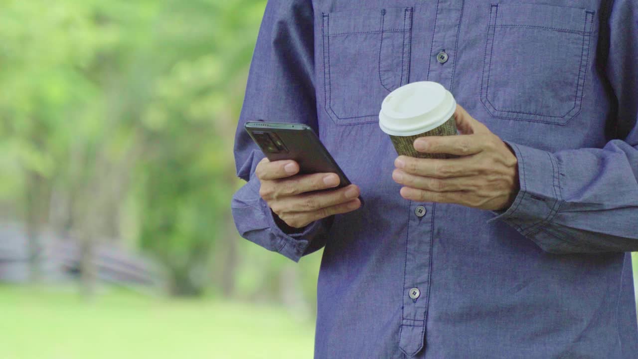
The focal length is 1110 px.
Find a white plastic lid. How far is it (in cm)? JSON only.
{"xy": [416, 108], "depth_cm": 124.6}
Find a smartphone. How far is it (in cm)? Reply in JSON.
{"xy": [295, 147], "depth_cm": 134.8}
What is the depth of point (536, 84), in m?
1.437
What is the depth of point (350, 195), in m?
1.389
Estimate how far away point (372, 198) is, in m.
1.473
